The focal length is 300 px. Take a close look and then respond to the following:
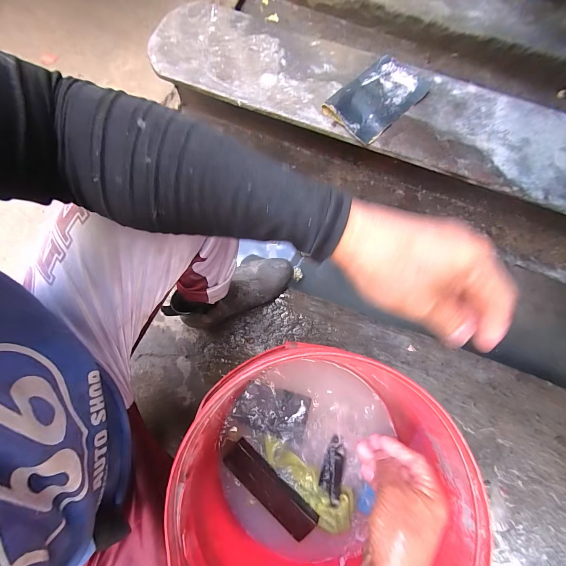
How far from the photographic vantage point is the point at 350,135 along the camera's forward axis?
0.32 meters

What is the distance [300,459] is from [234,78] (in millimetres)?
507

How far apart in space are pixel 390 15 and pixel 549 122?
964 millimetres

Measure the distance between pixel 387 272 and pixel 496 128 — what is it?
283mm

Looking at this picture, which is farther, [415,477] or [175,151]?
[415,477]

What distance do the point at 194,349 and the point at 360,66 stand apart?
592mm

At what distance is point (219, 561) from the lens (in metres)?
0.34

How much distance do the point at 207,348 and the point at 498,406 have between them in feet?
2.15

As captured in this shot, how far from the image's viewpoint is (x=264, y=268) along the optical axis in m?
0.68

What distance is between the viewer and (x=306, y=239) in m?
0.20

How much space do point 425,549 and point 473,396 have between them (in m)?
0.49

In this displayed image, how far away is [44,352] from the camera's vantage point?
9.52 inches

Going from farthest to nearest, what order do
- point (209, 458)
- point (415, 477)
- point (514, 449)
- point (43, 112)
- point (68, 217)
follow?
point (514, 449), point (209, 458), point (415, 477), point (68, 217), point (43, 112)

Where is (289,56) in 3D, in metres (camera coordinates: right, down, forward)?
(0.007, -0.267, 0.350)

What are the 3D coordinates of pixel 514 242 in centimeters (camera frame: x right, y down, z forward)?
(33.5, -5.9, 42.9)

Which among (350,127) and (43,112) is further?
(350,127)

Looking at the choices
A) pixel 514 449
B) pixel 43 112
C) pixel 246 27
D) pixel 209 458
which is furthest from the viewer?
pixel 514 449

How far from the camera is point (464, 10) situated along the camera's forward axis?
101.6 centimetres

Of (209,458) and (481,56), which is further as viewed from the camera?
(481,56)

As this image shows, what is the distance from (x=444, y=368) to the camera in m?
0.67

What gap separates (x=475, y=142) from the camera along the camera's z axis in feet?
1.08

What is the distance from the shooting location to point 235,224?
21.4 centimetres

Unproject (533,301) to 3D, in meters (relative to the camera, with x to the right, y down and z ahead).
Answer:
(0.700, 0.051, 0.828)
